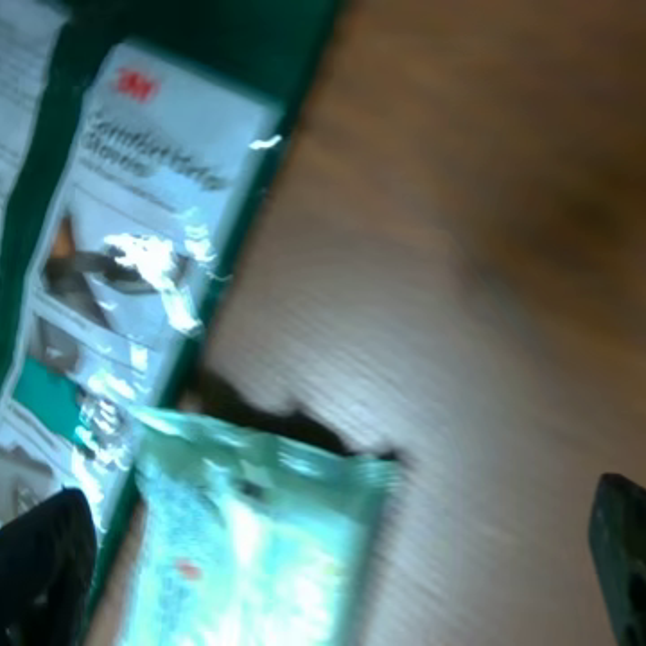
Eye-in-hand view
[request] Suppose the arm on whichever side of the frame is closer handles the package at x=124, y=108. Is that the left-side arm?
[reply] Yes.
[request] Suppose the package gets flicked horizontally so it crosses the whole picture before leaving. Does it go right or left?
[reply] Right.
